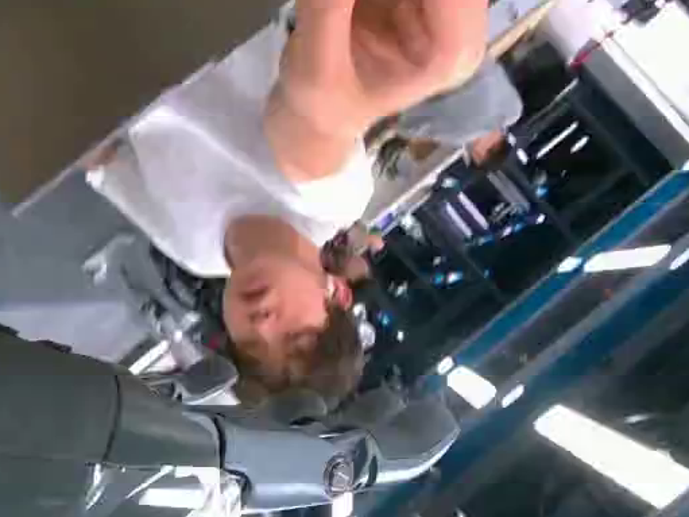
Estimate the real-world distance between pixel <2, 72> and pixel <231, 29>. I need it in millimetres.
161 millimetres
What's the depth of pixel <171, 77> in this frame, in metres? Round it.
0.35 metres
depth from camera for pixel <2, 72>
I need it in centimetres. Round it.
37 centimetres
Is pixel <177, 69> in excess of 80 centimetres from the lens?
no
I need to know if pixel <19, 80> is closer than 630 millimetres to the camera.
yes
